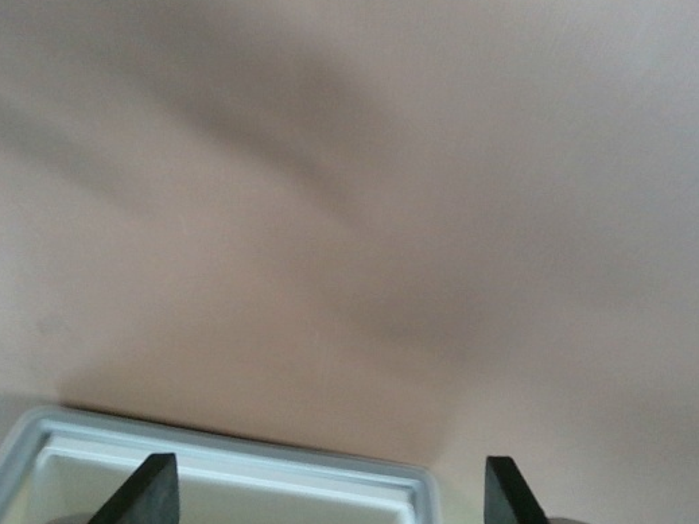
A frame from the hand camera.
* **camera-to-surface at (543, 345) distance:** 29.6 centimeters.
* **the surface at (241, 66) range from camera:** 21.2 centimeters.
* **range to the surface at (279, 117):** 22.3 centimeters.
* **depth reading for the surface at (501, 435):** 35.2 centimeters.
* **the surface at (69, 158) range from camera:** 24.1 centimeters.
* **the surface at (644, 4) observed depth:** 18.8 centimeters.
* **lens-to-surface at (31, 104) distance:** 22.7 centimeters.
* **line length the surface at (501, 435) to the surface at (644, 4):** 26.8 centimeters.
